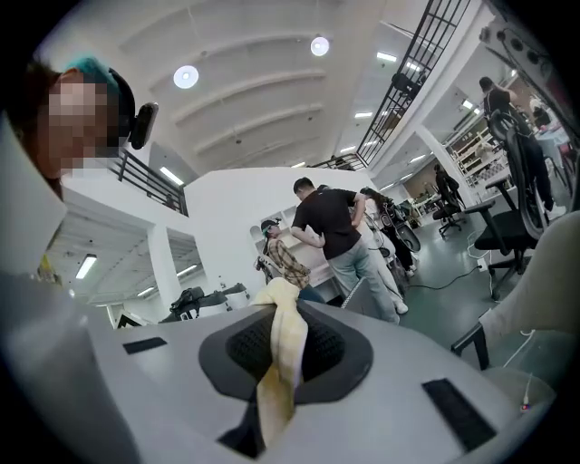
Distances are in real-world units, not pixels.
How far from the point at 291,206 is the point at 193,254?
3400 millimetres

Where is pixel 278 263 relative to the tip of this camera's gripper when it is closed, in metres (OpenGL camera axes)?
(-0.114, -0.278, -1.349)

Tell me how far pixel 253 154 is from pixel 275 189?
13.266 feet

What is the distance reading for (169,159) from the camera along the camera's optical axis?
303.1 cm

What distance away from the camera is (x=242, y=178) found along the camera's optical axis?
101.68 inches

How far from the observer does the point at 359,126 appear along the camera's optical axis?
14.818 ft

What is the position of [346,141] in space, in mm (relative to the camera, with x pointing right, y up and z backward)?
(2553, 4093, -5237)

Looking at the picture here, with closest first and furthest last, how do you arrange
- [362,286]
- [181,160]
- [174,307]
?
[362,286] < [174,307] < [181,160]

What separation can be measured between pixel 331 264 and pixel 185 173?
5246 millimetres

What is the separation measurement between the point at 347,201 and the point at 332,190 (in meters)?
0.176

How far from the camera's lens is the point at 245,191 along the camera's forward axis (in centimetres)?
249.8

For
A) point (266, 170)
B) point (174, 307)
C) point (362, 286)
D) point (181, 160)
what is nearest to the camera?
point (362, 286)

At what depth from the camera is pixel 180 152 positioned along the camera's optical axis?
10.452ft

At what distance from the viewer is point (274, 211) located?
7.690 feet

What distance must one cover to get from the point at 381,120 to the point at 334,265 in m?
4.710

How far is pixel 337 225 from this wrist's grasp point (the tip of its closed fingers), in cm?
109.5

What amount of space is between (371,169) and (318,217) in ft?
14.028

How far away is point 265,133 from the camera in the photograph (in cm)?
458.5

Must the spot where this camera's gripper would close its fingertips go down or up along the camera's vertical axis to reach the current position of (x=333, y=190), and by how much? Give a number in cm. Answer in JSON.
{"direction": "up", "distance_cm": 44.9}

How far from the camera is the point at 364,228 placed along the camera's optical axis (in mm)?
1214

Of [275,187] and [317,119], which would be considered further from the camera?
[317,119]

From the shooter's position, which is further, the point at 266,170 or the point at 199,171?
the point at 199,171

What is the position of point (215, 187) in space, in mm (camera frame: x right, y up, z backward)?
(-1571, 961, -2598)

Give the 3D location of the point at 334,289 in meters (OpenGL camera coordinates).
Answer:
(0.796, -1.007, -2.254)

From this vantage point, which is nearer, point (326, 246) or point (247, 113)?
point (326, 246)

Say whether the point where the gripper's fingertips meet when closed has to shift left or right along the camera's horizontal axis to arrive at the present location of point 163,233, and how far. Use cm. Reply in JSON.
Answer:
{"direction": "left", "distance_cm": 193.6}

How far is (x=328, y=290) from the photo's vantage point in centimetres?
226.2
